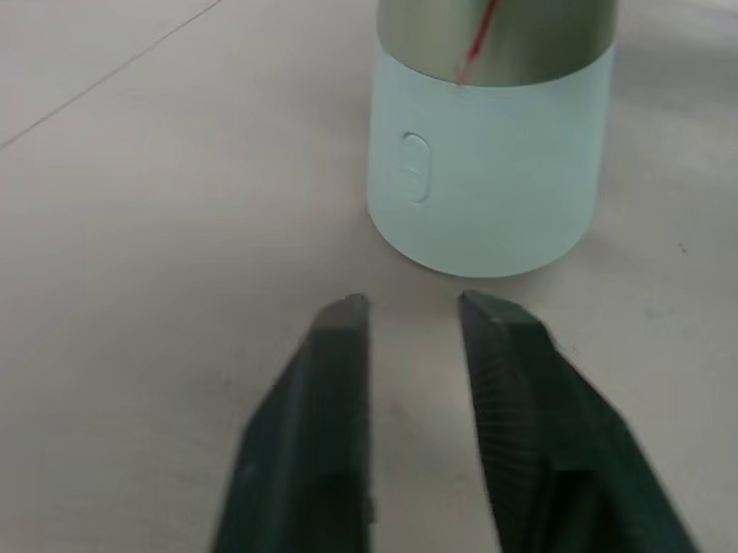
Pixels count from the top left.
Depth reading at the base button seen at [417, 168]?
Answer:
Maybe 157mm.
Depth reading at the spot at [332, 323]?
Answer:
Maybe 79mm.
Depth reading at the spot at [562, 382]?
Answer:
Maybe 67mm.
